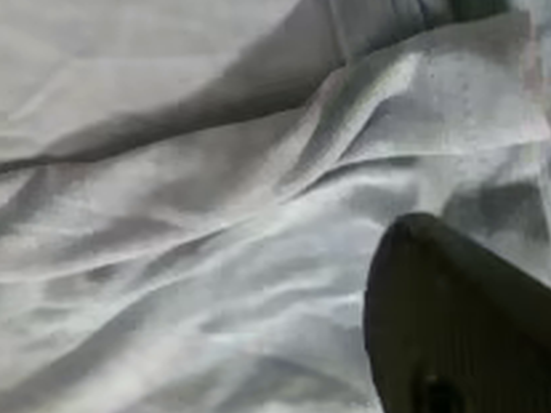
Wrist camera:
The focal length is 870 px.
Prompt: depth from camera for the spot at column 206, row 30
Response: approximately 238 mm

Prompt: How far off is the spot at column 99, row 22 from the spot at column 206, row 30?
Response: approximately 32 mm

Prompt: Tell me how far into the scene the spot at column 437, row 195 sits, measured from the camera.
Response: approximately 239 mm

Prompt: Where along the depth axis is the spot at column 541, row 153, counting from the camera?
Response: approximately 231 mm

